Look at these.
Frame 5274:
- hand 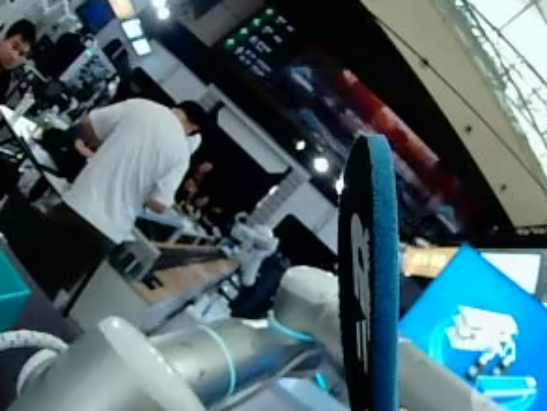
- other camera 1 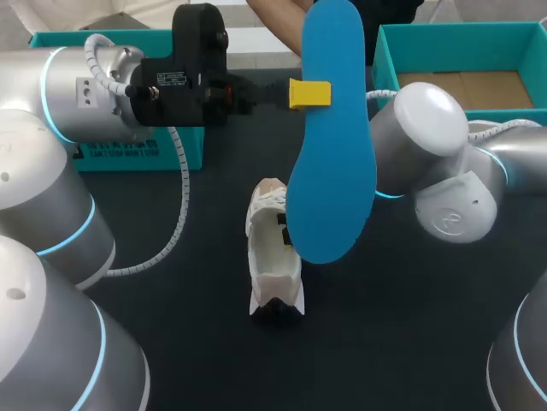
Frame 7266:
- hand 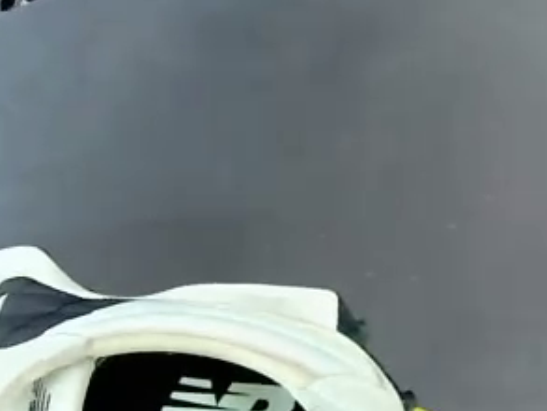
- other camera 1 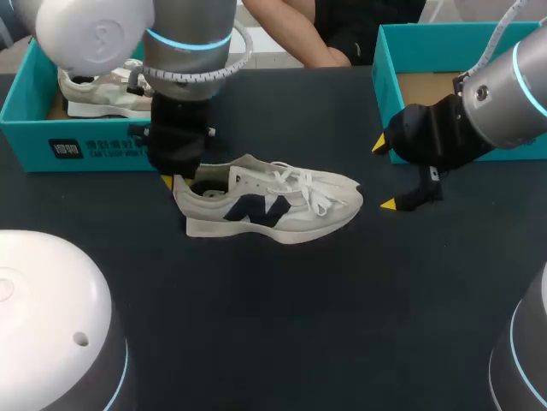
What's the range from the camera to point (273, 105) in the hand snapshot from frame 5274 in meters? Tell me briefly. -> 6.21 m.
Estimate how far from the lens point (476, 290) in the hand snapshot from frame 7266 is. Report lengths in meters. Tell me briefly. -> 0.30 m or so.
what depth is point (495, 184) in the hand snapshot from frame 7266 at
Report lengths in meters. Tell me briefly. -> 0.32 m, roughly.
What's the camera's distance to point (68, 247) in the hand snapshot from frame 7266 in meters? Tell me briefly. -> 0.35 m or so.
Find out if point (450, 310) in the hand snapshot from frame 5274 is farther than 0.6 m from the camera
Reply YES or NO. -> YES
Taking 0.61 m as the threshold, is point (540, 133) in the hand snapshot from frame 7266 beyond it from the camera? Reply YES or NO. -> NO
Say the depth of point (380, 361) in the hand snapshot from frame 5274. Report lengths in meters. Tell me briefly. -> Point (380, 361) in the hand snapshot from frame 5274 sits about 0.08 m away.
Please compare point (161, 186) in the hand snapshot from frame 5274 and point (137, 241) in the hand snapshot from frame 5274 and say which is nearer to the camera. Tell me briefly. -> Point (161, 186) in the hand snapshot from frame 5274 is in front.
